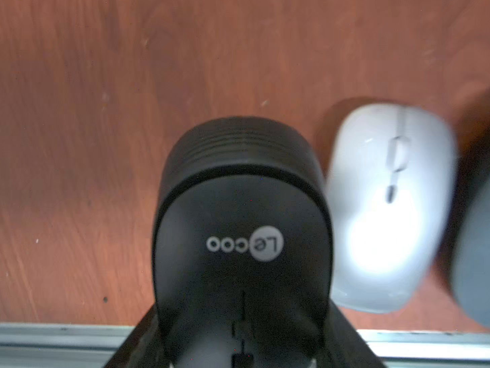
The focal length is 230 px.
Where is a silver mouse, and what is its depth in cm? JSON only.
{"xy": [392, 169], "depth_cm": 11.0}
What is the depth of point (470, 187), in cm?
11.1
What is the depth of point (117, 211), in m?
0.172
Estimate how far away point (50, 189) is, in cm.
18.2
